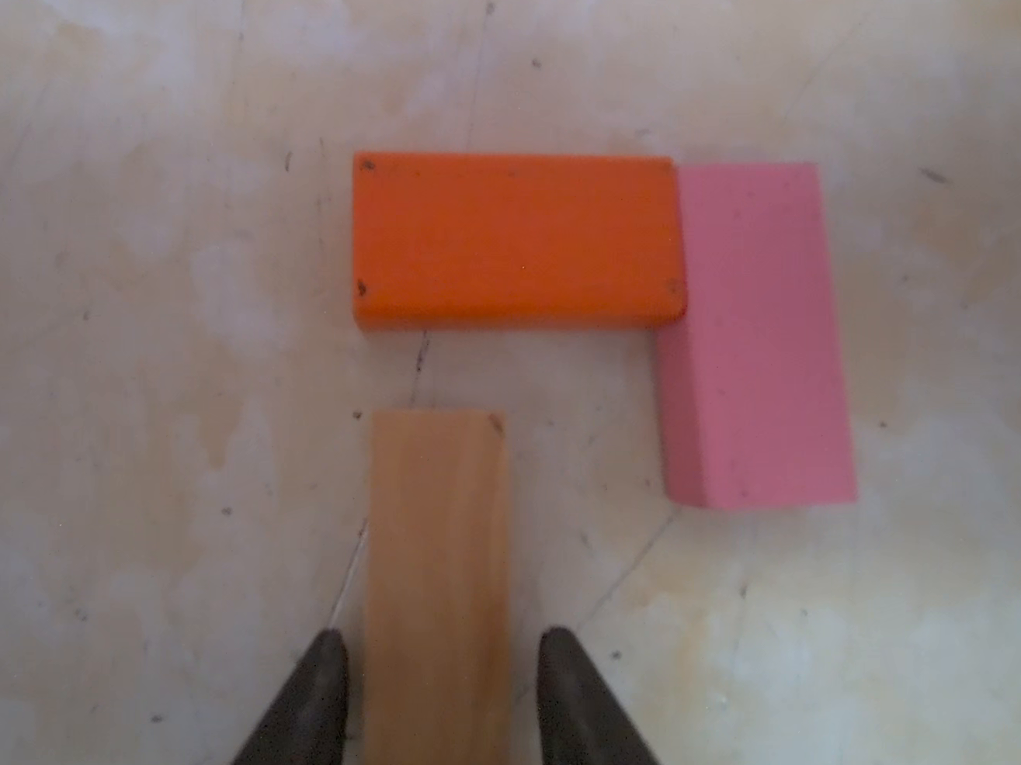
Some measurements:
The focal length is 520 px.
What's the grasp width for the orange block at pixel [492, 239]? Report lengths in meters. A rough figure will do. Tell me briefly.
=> That'd be about 0.03m.
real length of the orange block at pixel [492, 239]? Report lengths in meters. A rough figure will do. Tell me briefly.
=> Estimated 0.06m.
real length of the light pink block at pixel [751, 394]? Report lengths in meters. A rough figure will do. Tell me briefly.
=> I'd put the light pink block at pixel [751, 394] at 0.06m.
